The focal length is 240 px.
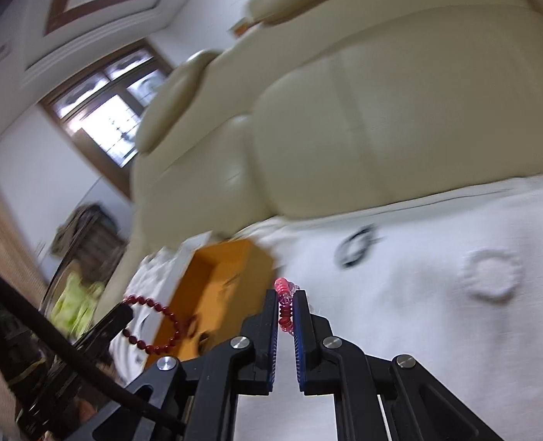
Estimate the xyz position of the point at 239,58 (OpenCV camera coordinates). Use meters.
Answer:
(-0.082, -0.398, 0.481)

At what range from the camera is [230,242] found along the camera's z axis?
392 mm

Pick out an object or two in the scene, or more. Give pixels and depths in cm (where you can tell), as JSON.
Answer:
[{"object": "white towel", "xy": [433, 329], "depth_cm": 16.7}, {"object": "white bead bracelet", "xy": [492, 277]}, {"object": "black hair tie", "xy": [355, 246]}, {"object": "pink clear bead bracelet", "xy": [283, 301]}]

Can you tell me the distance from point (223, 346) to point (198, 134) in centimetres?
67.7

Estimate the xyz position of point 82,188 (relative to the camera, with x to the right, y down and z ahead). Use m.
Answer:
(-2.224, -0.413, 2.138)

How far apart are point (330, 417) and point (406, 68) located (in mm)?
409

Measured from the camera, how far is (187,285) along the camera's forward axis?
0.454 meters

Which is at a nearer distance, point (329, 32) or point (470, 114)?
point (470, 114)

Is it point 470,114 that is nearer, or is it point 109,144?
point 470,114

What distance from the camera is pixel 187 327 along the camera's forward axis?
1.382 ft

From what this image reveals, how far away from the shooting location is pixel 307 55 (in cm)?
38.0

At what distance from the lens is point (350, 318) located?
23.5 cm

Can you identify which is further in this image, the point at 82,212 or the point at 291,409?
the point at 82,212

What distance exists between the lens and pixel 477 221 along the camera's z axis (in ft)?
0.658

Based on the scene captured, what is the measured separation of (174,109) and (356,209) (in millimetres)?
621

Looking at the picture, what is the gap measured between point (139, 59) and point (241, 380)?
445.3 centimetres

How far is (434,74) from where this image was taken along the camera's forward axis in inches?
8.01

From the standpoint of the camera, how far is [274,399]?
21.5 centimetres
